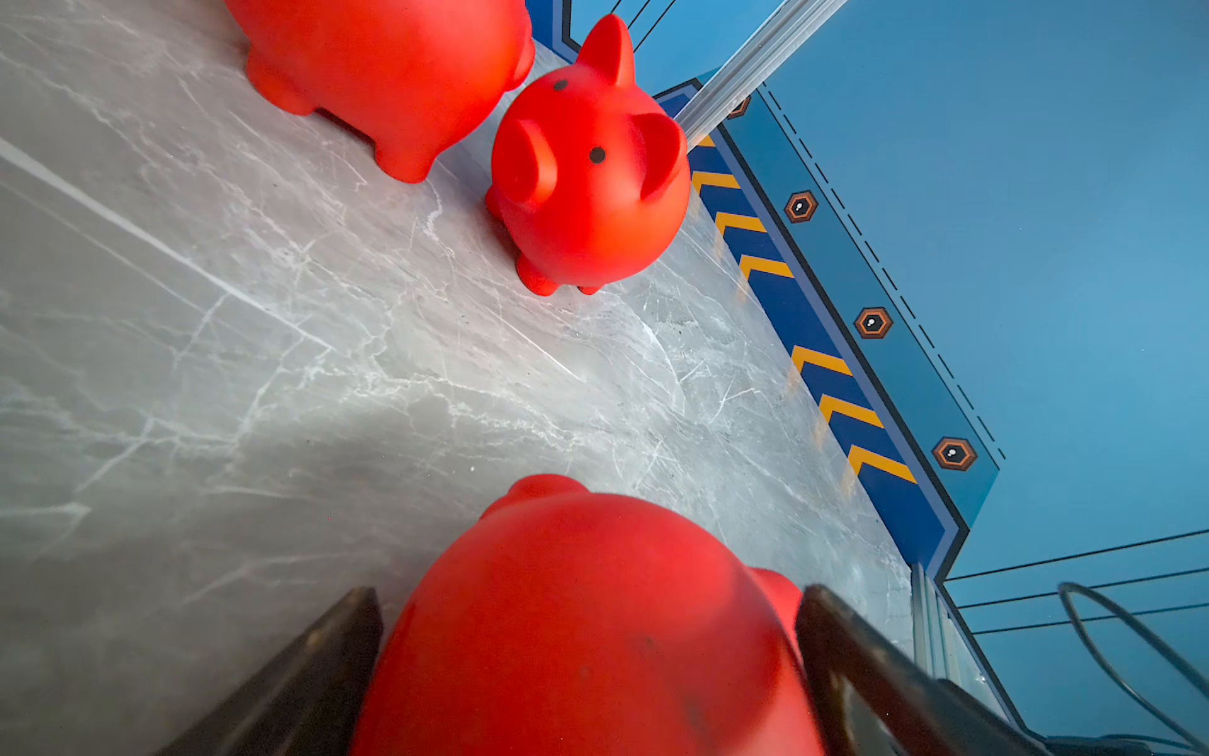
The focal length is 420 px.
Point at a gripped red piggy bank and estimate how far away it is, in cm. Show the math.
Location: (589, 155)
Endpoints: (493, 214), (669, 118)
Apparent span = √((669 − 493)² + (214 − 118)²) = 200 px
Actual span ≈ 9.0 cm
Distance = focal length × actual span / apparent span = 420 × 9.0 / 200 = 18.9 cm
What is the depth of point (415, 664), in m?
0.072
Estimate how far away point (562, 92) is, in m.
0.186
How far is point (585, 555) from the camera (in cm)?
7.9
